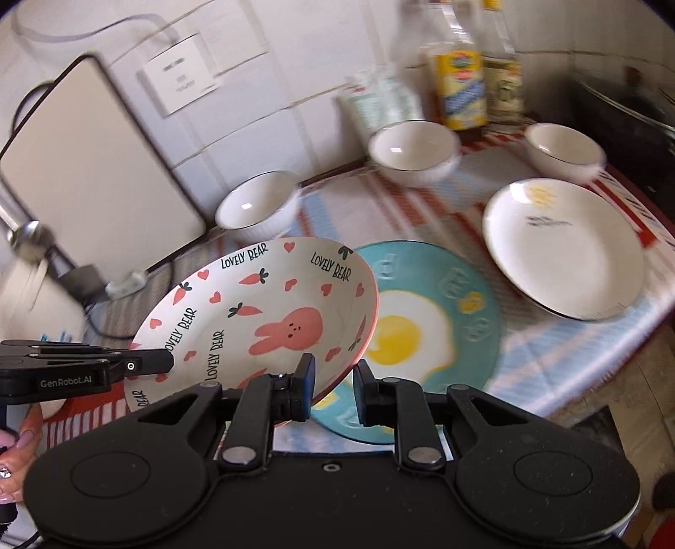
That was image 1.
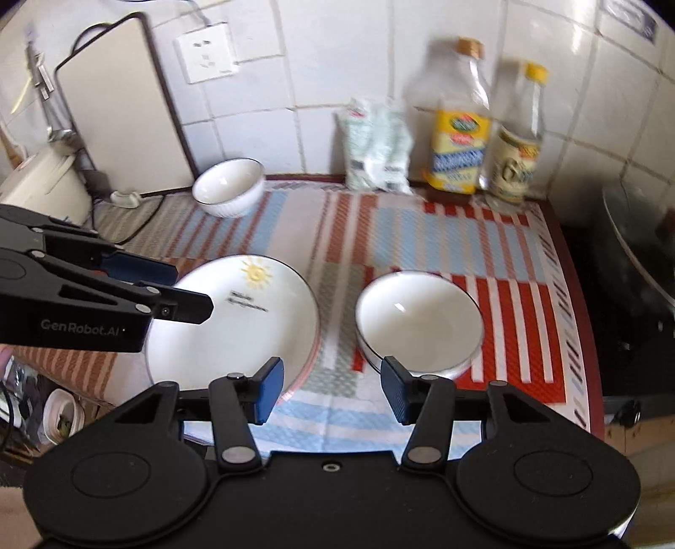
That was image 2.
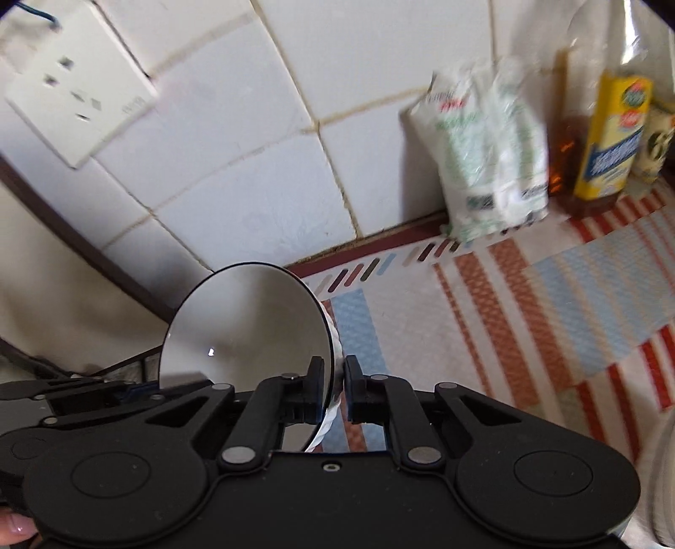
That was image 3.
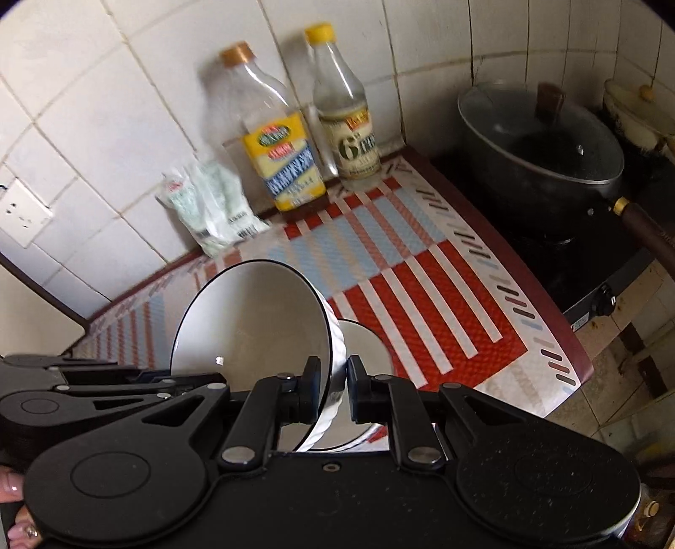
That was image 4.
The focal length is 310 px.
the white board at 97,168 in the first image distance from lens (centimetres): 34.0
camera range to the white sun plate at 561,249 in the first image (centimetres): 27.7
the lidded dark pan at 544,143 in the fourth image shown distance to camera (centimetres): 28.3
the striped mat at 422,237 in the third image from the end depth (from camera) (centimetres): 42.5
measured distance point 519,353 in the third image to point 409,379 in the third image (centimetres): 8.9
